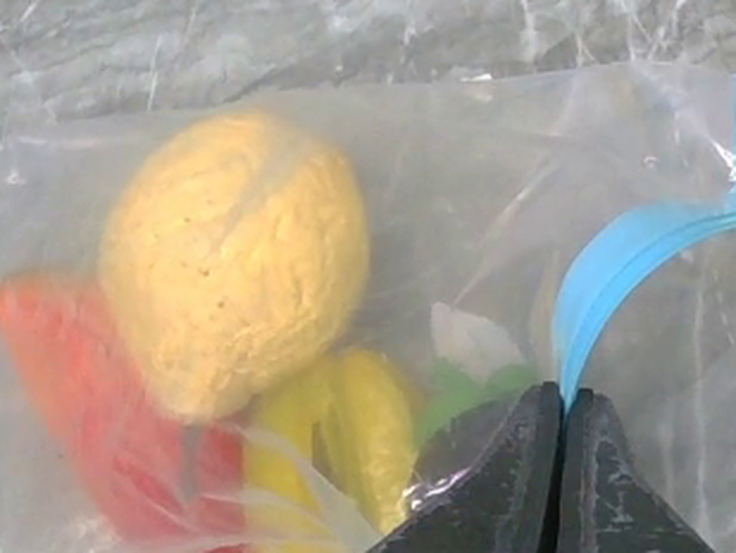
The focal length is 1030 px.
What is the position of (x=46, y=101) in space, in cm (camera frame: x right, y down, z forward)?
(-11.1, -6.2, 40.5)

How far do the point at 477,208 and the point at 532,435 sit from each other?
265 millimetres

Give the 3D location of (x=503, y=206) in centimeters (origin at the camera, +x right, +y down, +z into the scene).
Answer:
(5.0, -2.6, 37.9)

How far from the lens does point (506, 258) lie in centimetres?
37.4

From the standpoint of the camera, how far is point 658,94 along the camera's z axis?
37.9 cm

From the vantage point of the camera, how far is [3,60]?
0.41 meters

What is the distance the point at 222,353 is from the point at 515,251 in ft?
0.41

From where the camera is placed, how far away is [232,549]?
0.33 metres

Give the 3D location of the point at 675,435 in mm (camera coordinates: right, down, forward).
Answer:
(109, 57, 355)

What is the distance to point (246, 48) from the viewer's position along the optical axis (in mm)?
402

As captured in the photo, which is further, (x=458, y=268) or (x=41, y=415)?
(x=458, y=268)

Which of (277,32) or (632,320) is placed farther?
(277,32)

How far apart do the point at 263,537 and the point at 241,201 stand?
0.10m

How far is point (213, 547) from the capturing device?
1.086 ft

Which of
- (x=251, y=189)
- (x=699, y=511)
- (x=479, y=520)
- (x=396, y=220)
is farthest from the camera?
(x=396, y=220)

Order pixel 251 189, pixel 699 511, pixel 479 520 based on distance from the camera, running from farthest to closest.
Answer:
1. pixel 699 511
2. pixel 251 189
3. pixel 479 520

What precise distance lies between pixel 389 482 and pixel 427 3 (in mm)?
191

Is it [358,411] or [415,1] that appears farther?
[415,1]

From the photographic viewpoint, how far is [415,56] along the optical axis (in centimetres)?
39.5

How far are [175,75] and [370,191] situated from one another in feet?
0.27

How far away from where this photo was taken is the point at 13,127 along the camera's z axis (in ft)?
1.33

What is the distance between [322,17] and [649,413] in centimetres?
19.1

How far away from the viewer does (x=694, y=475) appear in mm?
352
